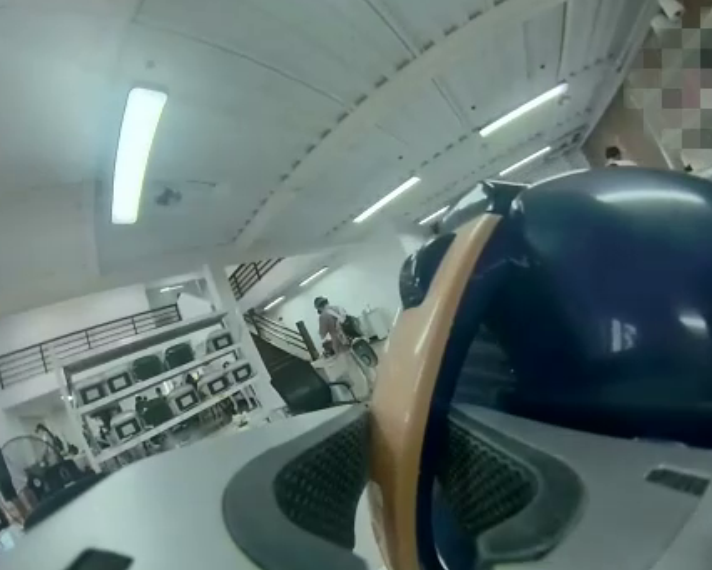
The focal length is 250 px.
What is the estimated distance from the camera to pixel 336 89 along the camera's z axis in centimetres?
175.6

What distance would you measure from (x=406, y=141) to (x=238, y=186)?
6.714ft

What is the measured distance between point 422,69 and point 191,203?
2468 mm

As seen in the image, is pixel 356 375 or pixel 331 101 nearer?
pixel 331 101

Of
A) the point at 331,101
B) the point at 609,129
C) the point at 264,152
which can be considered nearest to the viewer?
the point at 331,101

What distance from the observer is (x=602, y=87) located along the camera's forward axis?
7.274 ft

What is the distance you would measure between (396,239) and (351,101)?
3442mm

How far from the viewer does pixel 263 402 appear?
3.050 metres

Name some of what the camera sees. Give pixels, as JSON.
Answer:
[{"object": "blue dome", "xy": [654, 303]}]

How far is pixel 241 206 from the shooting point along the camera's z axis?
112.96 inches

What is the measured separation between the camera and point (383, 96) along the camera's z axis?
189.6 cm

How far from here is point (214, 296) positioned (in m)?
3.239

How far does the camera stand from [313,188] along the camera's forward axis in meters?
3.150

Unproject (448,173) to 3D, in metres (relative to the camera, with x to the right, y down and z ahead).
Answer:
(1.713, -2.159, 4.336)

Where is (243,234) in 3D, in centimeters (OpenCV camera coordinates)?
(-159.2, -69.4, 345.2)

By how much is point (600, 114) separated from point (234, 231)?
254.55 inches

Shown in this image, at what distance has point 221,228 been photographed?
121.95 inches

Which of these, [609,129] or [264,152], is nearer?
[264,152]
